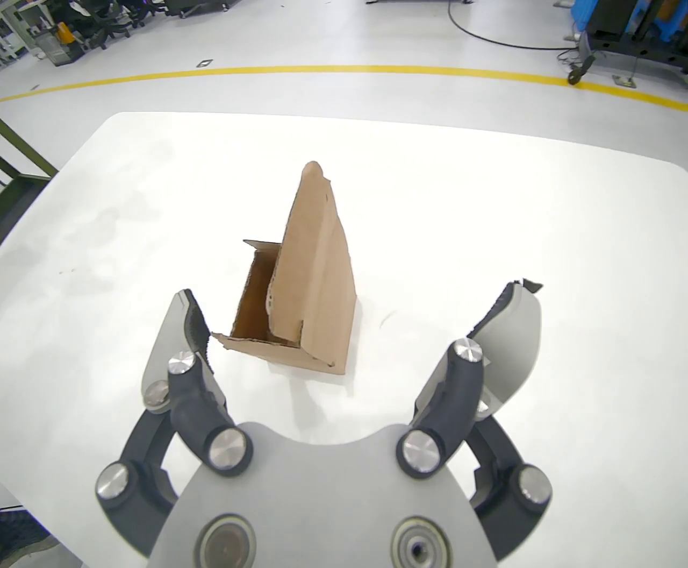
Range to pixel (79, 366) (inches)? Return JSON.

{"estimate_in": 11.0}

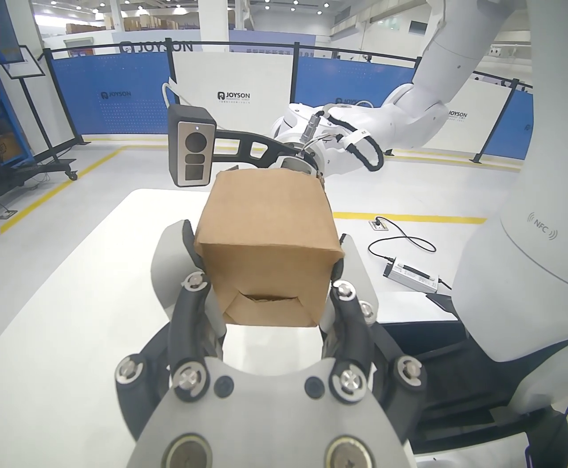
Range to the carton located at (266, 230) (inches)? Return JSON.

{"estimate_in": 4.0}

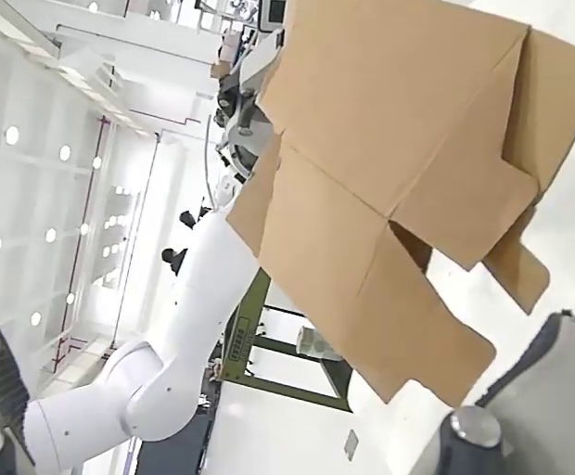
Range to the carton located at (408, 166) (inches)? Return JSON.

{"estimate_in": 7.2}

